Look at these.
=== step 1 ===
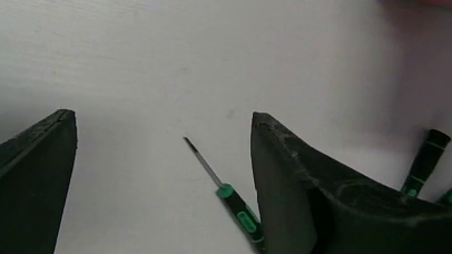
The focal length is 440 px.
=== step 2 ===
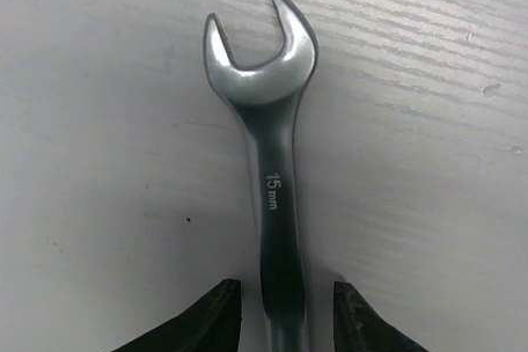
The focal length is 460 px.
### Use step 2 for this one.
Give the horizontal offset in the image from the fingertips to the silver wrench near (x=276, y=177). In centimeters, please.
Probably 0.2 cm to the left.

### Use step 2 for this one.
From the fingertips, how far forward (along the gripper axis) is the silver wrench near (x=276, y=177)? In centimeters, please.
That'd be 1.5 cm.

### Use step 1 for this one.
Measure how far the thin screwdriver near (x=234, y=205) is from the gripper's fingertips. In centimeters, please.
About 17.5 cm straight-line.

